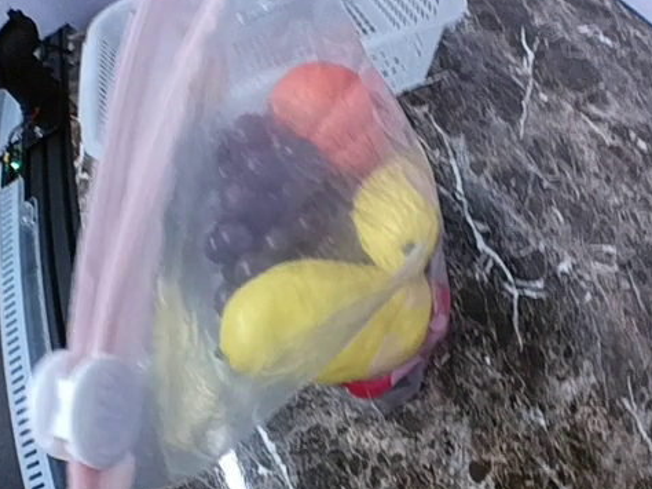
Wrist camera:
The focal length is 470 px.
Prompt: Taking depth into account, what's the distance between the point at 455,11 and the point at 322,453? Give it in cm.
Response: Roughly 35.9 cm.

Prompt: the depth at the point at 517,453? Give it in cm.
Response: Roughly 28.4 cm.

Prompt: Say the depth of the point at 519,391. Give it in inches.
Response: Roughly 12.0 in.

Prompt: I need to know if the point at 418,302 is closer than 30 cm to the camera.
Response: Yes.

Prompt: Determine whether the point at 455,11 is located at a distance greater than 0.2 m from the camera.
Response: Yes.

